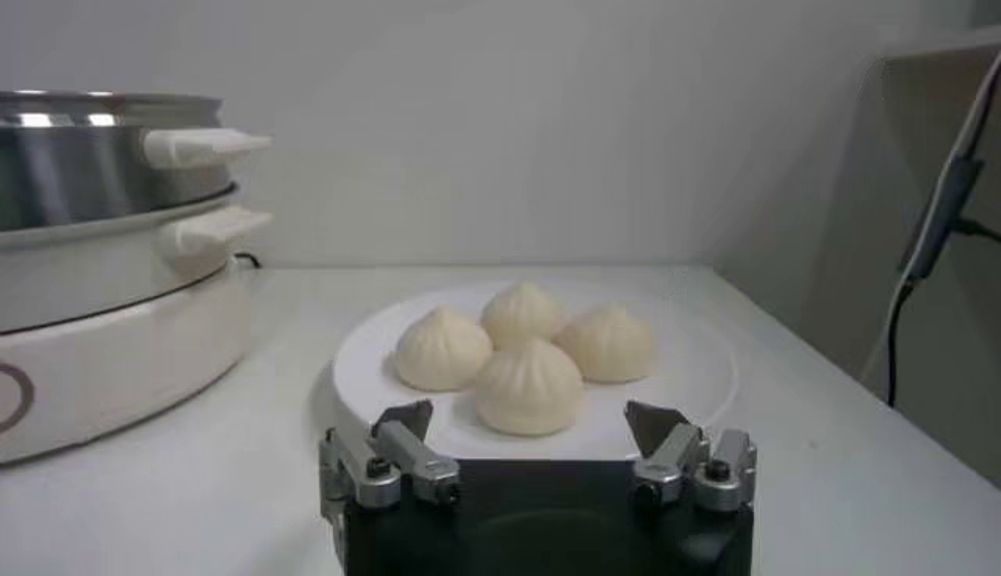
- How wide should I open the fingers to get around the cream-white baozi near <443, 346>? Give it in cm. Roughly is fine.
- Around 7cm
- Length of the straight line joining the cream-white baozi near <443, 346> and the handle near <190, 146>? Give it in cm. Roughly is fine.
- Around 21cm
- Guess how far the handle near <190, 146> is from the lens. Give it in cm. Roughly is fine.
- Around 32cm
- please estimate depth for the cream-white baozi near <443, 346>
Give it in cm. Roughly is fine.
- Around 39cm
